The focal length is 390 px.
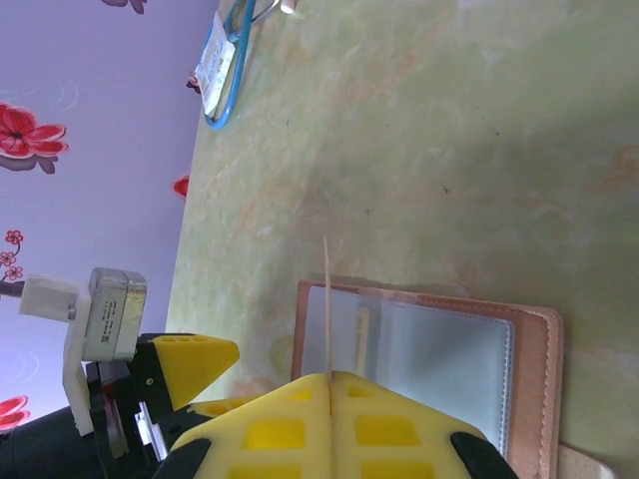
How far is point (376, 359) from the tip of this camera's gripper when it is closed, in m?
0.098

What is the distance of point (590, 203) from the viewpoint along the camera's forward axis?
4.79 inches

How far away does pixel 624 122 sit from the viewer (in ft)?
0.384

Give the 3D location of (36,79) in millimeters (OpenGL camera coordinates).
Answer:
(-395, 222, -531)

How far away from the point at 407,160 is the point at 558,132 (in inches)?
2.85

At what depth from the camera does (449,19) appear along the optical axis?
0.598 ft

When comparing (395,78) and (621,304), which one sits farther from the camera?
(395,78)

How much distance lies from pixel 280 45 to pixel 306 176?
0.152 metres

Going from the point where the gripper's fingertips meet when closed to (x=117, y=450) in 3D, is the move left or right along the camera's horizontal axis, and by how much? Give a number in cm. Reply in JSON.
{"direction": "left", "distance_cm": 9.9}

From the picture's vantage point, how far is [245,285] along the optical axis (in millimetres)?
346

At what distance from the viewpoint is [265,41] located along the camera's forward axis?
0.386 meters

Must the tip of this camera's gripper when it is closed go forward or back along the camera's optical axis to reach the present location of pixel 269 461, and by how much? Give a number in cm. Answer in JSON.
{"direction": "back", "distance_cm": 3.4}

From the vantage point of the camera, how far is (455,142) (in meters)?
0.170

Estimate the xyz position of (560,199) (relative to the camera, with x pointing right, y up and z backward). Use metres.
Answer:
(0.080, 0.014, -0.130)

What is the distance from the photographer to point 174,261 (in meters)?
0.657

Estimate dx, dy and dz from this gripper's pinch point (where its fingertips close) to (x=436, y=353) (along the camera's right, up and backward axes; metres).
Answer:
(0.045, -0.010, -0.066)

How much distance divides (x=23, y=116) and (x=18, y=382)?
0.381 metres

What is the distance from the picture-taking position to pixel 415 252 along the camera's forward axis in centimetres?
18.1

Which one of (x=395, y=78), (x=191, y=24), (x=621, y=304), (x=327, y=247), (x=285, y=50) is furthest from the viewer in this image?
(x=191, y=24)

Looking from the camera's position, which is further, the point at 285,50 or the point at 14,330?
the point at 14,330

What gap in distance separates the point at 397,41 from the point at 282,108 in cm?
13.9

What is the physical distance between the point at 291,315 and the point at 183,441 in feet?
0.681

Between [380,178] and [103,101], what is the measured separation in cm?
54.0

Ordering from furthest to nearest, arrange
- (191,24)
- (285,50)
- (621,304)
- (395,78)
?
(191,24), (285,50), (395,78), (621,304)

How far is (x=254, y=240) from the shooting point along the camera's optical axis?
342mm

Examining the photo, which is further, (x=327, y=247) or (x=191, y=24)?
(x=191, y=24)

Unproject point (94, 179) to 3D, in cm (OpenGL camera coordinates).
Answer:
(-34.3, 9.2, -58.0)
